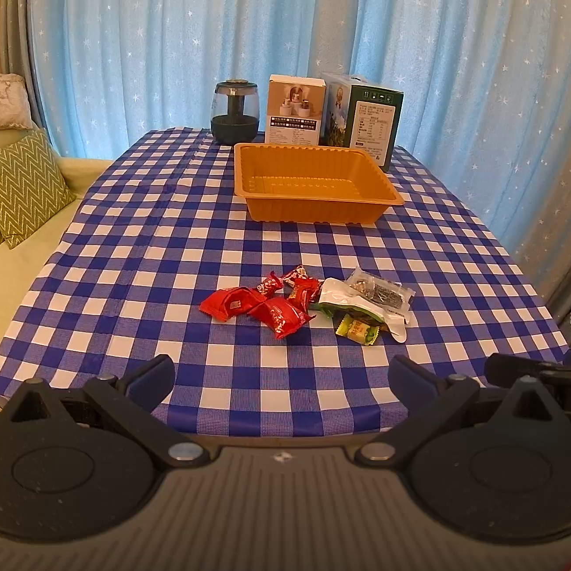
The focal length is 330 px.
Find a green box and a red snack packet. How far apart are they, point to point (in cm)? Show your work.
Green box: pixel (362, 112), depth ≈ 64.3 cm
Red snack packet: pixel (284, 318), depth ≈ 34.4 cm
Gap across the image ≈ 44.3 cm
Depth gap = 64.3 − 34.4 = 29.9 cm
Total distance = √(gap across the image² + depth gap²) = √(44.3² + 29.9²) = 53.4 cm
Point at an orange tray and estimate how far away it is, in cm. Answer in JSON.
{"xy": [287, 183], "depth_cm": 63.6}
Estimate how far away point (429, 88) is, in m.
0.861
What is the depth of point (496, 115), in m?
0.808
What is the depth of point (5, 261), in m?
0.873
